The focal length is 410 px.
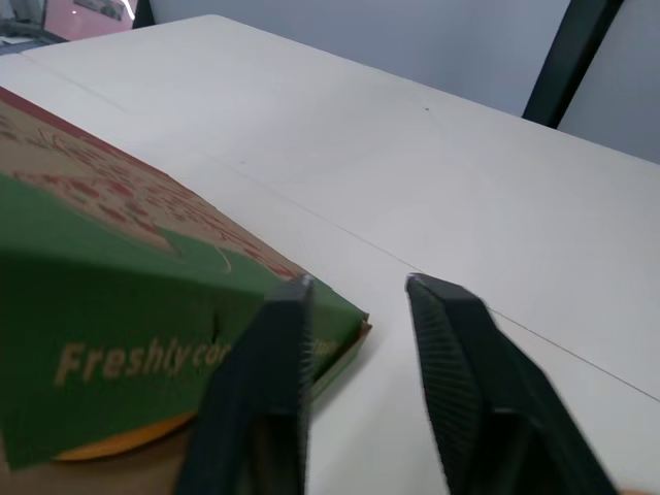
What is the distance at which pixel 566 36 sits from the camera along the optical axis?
651 mm

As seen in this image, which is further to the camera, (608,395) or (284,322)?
(608,395)

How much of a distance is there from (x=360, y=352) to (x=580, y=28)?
0.682 metres

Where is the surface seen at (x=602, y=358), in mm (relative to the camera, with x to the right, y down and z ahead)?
(195, 79, 286)

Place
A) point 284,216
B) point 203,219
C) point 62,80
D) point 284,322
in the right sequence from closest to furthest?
point 284,322 → point 203,219 → point 284,216 → point 62,80

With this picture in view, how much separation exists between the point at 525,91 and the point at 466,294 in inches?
31.20

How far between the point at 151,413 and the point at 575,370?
28.2 centimetres

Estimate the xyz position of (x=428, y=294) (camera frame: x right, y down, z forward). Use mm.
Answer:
(21, 10, 87)

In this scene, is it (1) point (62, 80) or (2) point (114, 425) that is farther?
(1) point (62, 80)

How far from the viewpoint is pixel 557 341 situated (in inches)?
11.53

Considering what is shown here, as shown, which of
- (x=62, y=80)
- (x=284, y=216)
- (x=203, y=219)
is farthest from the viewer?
(x=62, y=80)

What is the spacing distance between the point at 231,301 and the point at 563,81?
778 mm

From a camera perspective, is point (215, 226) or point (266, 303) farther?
point (215, 226)

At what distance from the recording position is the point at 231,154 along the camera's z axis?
44.0cm

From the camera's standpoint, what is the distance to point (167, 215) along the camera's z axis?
154mm

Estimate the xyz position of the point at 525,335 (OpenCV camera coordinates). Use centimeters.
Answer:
(14.2, 6.4, 29.4)

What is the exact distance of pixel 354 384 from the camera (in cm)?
22.9

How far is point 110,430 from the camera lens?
89 millimetres

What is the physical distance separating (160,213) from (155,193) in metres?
0.040

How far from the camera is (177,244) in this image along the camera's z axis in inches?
4.69

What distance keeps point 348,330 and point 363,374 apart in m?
0.037

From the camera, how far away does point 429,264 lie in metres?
0.340

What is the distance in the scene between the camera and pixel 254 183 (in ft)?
1.326
